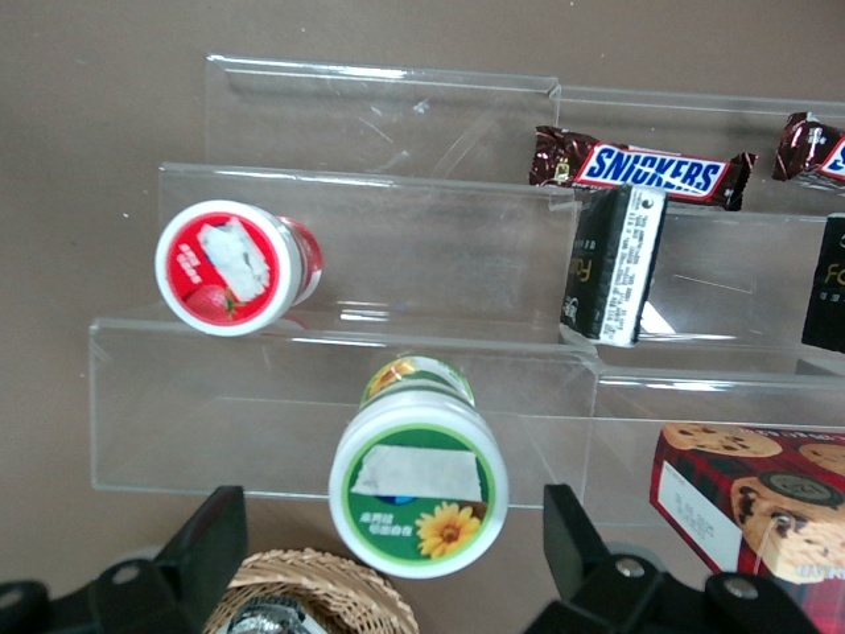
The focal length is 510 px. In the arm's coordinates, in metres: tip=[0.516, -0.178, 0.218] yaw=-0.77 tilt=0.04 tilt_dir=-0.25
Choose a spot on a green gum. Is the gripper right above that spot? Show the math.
Green gum: pixel (417, 477)
Where the gripper would land: (396, 492)
Error right in the image ≈ 0.006 m
Error up in the image ≈ 0.006 m
Image right, in the arm's axes = (cos(yaw), sin(yaw)) = (cos(-0.77), sin(-0.77)) = (0.718, -0.696)
Image up, in the arm's axes = (-sin(yaw), cos(yaw)) = (0.696, 0.718)
Move = error right × image right + error up × image up = 0.006 × (0.718, -0.696) + 0.006 × (0.696, 0.718) = (0.008, 0.000) m
Target = tip + move = (0.516, -0.178) + (0.008, 0.000) = (0.524, -0.178) m
Distance to move = √(0.008² + 0.000²) = 0.008 m
Lined up (within 0.02 m)? 0.008 < 0.02, so yes
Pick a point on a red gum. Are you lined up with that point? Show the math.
Red gum: pixel (233, 266)
Where the gripper would land: (396, 492)
Error right in the image ≈ -0.065 m
Error up in the image ≈ 0.070 m
Image right, in the arm's axes = (cos(yaw), sin(yaw)) = (cos(-0.77), sin(-0.77)) = (0.718, -0.696)
Image up, in the arm's axes = (-sin(yaw), cos(yaw)) = (0.696, 0.718)
Move = error right × image right + error up × image up = -0.065 × (0.718, -0.696) + 0.070 × (0.696, 0.718) = (0.002, 0.096) m
Target = tip + move = (0.516, -0.178) + (0.002, 0.096) = (0.518, -0.082) m
Distance to move = √(0.002² + 0.096²) = 0.096 m
Lined up (within 0.02 m)? 0.096 ≥ 0.02, so no
